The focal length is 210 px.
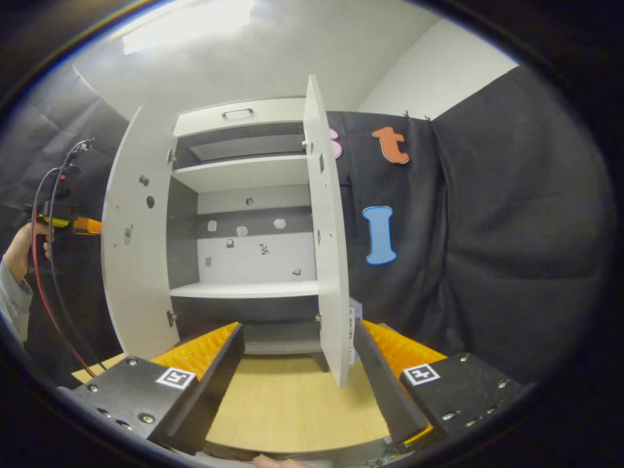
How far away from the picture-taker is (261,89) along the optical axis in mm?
1709

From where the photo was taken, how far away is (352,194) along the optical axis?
1.002 metres

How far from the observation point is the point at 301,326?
2.580ft

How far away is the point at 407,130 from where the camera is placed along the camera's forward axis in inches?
41.75

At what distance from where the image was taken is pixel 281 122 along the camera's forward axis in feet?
2.062

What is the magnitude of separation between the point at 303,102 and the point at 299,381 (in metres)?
1.107

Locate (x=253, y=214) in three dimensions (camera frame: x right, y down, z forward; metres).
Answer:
(-0.254, -0.095, 0.879)

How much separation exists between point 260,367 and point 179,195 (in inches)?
31.23

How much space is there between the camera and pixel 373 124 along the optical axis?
41.89 inches

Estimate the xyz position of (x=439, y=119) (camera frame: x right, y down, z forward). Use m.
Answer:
(0.823, -0.820, 0.949)

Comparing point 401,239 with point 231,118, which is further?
point 401,239

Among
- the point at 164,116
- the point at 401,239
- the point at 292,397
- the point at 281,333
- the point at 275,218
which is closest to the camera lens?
the point at 292,397

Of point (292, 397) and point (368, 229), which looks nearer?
point (292, 397)

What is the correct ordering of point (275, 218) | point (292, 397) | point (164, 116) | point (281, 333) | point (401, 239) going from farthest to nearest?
1. point (401, 239)
2. point (275, 218)
3. point (281, 333)
4. point (164, 116)
5. point (292, 397)

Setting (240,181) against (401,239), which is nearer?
(240,181)

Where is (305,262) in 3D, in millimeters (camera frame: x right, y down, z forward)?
(-26, 138, 894)

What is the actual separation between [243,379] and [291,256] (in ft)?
1.951

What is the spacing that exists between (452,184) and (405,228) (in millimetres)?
417

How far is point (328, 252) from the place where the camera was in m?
0.411

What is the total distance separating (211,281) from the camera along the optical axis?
0.834 metres

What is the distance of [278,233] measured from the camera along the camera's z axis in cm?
89.1

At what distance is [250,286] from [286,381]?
1.346ft

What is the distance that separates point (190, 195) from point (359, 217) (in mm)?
779
